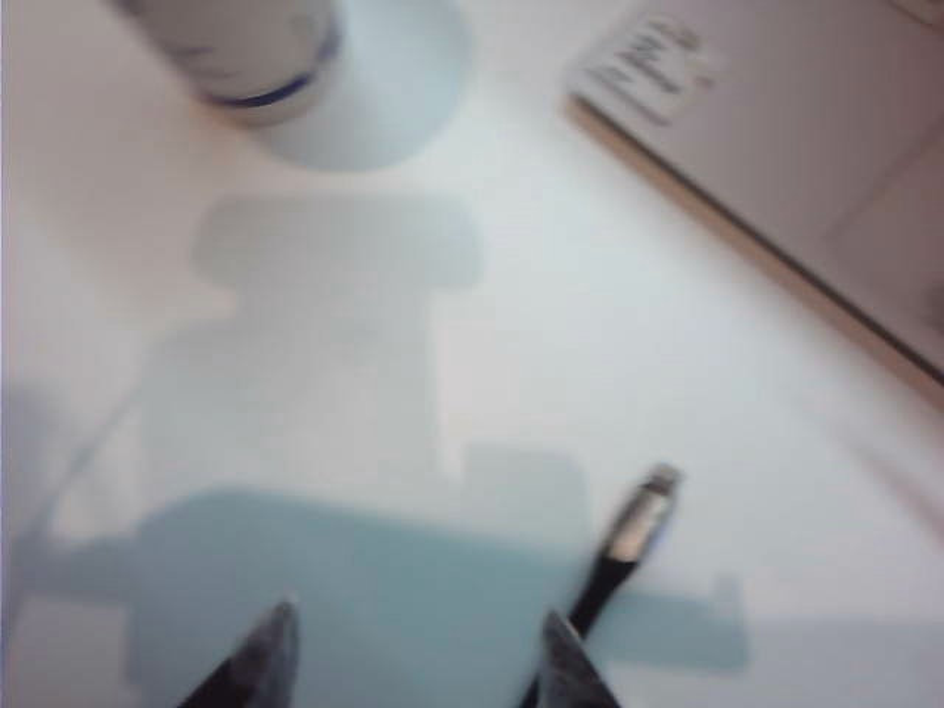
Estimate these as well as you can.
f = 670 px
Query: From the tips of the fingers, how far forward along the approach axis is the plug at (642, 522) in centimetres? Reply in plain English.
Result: The forward distance from the fingertips along the gripper's axis to the plug at (642, 522) is 6.3 cm.
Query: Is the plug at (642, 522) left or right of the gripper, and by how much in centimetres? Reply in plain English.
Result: The TCP must translate sideways to align with the plug at (642, 522), by 4.9 cm right.
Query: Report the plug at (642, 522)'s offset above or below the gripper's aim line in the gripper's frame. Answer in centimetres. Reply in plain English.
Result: For the arm to point straight at the plug at (642, 522), its up/down shift in the gripper's own frame is 4.6 cm down.
